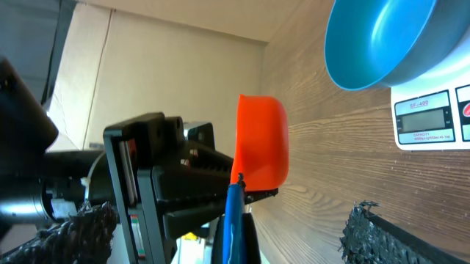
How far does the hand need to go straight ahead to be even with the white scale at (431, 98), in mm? To be level with the white scale at (431, 98), the gripper must still advance 189 millimetres.
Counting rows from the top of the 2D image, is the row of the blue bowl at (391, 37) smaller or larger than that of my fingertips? The row number is smaller for the blue bowl at (391, 37).
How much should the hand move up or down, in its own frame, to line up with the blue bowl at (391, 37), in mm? For the arm to point straight at the blue bowl at (391, 37), its up/down shift in the end effector's frame is 53 millimetres up.
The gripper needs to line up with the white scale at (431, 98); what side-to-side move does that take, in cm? To line the gripper up with the white scale at (431, 98), it needs to move 22.4 centimetres to the right.
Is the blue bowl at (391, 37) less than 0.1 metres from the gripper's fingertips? no
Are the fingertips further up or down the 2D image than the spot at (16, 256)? In the 2D image, the fingertips appear further up.
